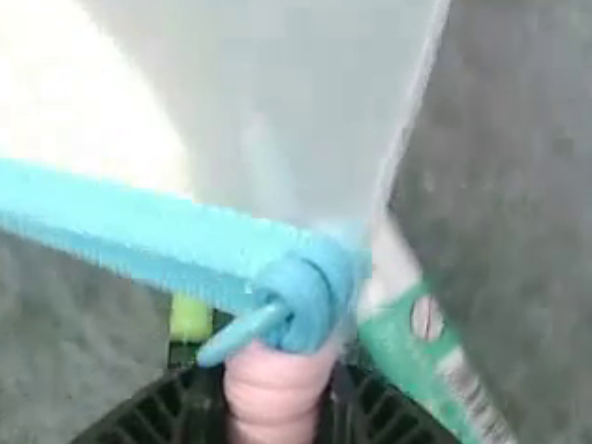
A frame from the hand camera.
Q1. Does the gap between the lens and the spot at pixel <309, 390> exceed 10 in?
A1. No

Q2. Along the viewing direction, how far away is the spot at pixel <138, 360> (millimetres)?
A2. Around 208 mm

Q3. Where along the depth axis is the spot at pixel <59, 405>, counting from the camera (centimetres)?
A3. Around 20.6 cm

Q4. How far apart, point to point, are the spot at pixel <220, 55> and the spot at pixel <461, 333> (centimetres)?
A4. Around 9.2 cm

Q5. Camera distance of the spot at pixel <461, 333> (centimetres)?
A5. Around 21.6 cm

